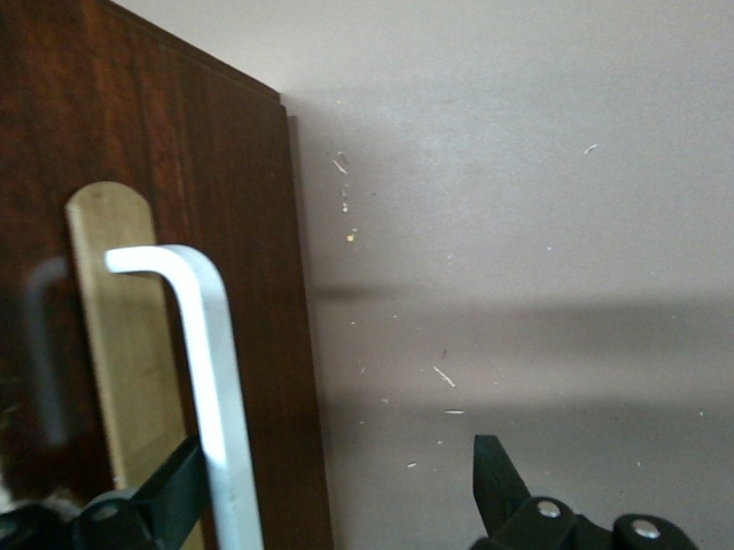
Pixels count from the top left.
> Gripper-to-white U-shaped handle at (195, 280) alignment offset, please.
40 millimetres to the left / 65 millimetres up
